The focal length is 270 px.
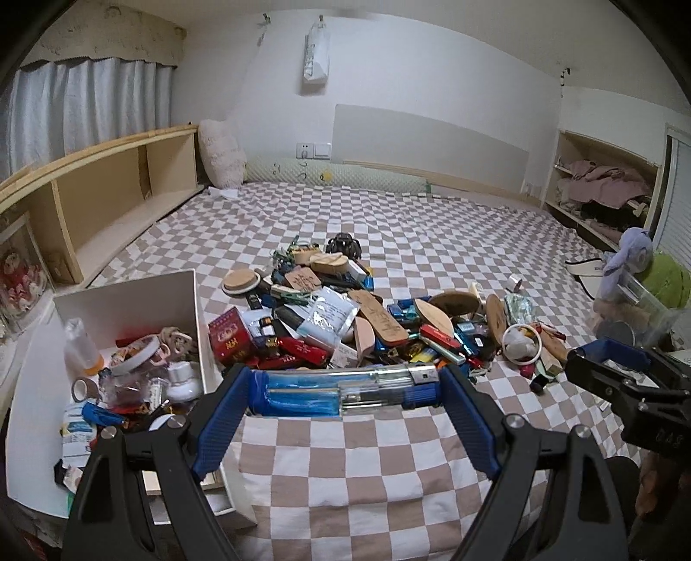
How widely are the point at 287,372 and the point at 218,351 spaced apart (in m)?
0.272

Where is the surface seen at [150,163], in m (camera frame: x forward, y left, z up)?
(0.811, 0.826, 0.571)

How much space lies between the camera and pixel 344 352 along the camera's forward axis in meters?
0.362

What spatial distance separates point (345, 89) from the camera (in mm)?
984

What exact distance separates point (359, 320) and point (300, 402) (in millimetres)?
310

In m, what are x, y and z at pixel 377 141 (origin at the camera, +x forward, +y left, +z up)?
(1.153, -0.170, 0.769)

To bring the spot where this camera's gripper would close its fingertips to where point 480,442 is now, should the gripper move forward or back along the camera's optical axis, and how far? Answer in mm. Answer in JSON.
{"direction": "back", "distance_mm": 65}

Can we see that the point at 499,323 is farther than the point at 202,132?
No

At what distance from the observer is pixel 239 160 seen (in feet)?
3.225

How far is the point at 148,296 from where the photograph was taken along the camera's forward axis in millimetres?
304

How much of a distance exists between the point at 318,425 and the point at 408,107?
1362mm

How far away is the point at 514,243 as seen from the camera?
842 mm

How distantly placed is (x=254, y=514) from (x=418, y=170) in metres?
1.450

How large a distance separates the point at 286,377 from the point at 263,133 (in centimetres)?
135.1

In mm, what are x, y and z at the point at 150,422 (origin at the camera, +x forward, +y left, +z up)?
(200, 201, -132)

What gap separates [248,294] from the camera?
1.605 feet

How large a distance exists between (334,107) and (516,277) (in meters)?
1.093

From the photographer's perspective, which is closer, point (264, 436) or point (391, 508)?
point (391, 508)

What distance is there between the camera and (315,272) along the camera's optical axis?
55.8 cm

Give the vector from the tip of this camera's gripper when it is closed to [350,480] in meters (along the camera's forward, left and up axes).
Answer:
(0.105, -0.008, -0.162)

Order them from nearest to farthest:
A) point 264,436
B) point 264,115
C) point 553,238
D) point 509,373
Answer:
1. point 264,436
2. point 509,373
3. point 553,238
4. point 264,115

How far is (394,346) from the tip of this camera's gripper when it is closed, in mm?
249

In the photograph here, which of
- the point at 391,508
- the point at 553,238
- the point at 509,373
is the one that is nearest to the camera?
the point at 391,508

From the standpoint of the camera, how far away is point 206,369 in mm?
226

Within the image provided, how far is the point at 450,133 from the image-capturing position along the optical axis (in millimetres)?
1110

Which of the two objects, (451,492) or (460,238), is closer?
(451,492)

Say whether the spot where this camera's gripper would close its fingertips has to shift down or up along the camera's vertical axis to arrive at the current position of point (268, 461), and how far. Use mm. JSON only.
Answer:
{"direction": "down", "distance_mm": 147}
